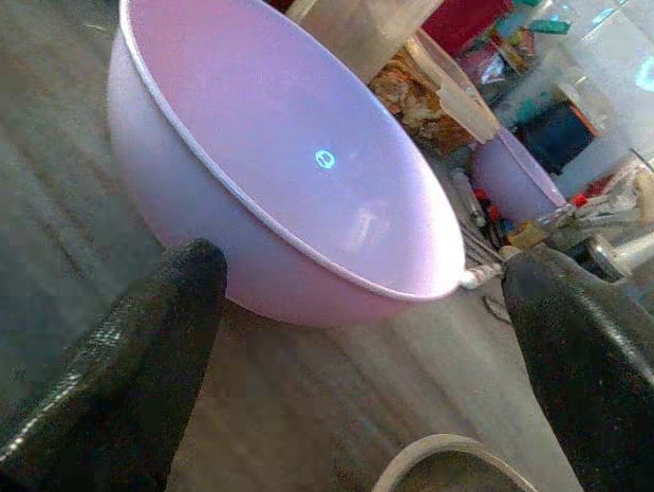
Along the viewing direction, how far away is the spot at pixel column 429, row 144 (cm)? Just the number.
43.6
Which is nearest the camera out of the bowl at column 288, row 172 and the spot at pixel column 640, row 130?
bowl at column 288, row 172
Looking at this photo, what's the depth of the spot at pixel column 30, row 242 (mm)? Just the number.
119
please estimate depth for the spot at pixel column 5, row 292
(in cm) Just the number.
10.8
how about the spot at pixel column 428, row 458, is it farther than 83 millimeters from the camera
yes
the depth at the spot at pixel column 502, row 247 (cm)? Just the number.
42.7
